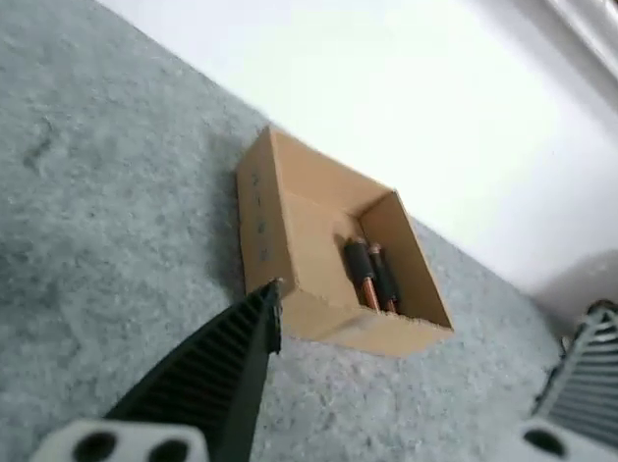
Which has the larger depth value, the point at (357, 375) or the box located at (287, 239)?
point at (357, 375)

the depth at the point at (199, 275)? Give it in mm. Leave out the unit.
275

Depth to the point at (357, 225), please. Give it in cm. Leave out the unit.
43.2

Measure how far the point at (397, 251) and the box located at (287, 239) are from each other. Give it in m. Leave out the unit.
0.154

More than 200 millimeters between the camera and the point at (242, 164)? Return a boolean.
true

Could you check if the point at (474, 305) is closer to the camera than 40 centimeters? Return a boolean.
false

